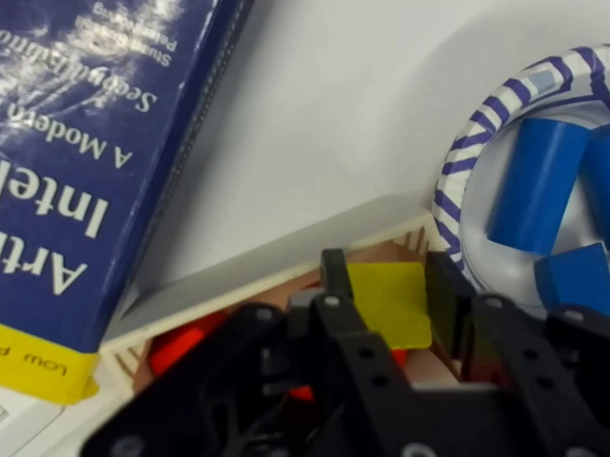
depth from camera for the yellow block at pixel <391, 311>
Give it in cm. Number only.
16.8
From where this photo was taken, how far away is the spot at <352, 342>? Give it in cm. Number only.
10.1
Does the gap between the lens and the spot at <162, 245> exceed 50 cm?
no
